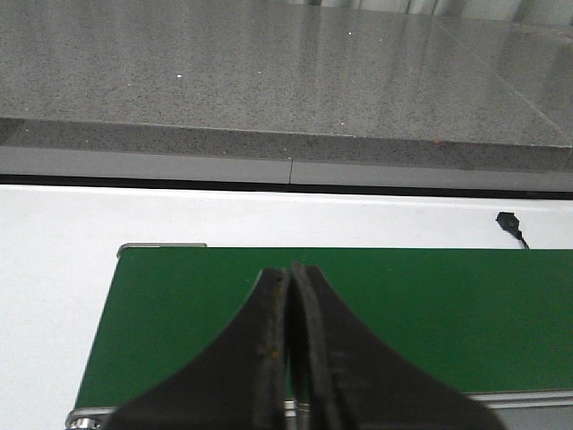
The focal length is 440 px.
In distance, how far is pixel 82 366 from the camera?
383 millimetres

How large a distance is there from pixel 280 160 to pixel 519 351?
347mm

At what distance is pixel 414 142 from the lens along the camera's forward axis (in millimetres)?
572

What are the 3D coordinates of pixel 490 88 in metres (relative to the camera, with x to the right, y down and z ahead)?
(0.337, -0.177, 0.734)

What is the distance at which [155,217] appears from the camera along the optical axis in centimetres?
54.6

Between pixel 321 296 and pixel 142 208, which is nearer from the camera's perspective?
pixel 321 296

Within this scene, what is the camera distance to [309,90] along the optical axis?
66.6cm

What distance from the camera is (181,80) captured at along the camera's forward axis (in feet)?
2.133

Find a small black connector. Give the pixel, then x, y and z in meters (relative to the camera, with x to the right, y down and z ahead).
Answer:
(509, 221), at (0.295, 0.035, 0.587)

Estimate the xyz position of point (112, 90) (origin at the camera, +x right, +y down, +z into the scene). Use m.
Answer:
(-0.237, -0.141, 0.599)

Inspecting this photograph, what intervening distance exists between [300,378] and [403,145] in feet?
1.696

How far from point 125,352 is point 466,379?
251mm

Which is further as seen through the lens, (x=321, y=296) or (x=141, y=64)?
(x=141, y=64)

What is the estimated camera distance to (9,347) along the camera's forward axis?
390 millimetres

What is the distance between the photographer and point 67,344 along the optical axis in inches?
15.65

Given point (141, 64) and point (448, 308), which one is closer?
point (448, 308)

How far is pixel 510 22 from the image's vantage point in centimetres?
111.6

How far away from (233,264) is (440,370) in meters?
0.190
